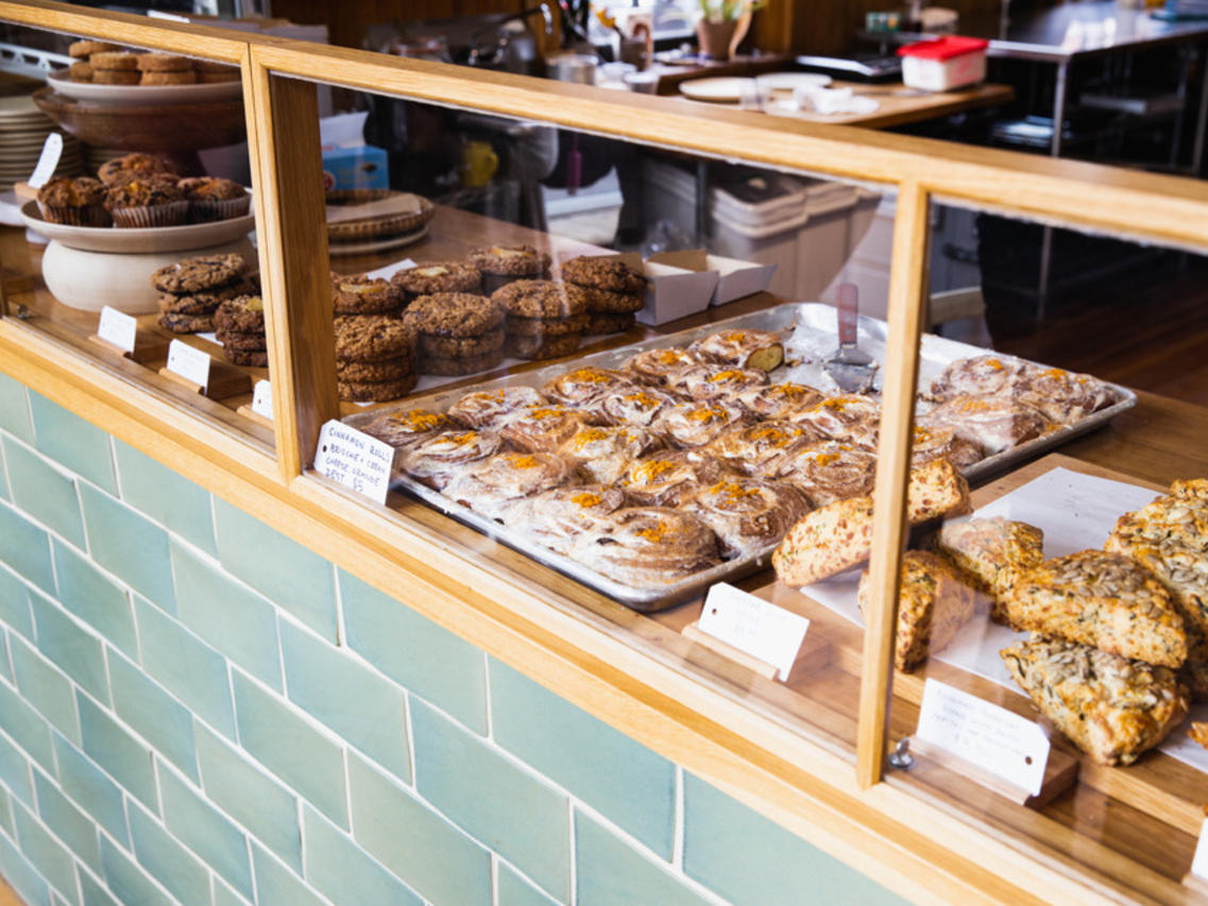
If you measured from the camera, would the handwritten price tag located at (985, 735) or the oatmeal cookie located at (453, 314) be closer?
the handwritten price tag
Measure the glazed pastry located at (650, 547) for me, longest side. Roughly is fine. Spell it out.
ten centimetres
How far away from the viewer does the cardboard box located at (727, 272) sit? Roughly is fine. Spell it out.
one hundred eighty-three centimetres
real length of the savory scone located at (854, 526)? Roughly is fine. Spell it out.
fourteen centimetres
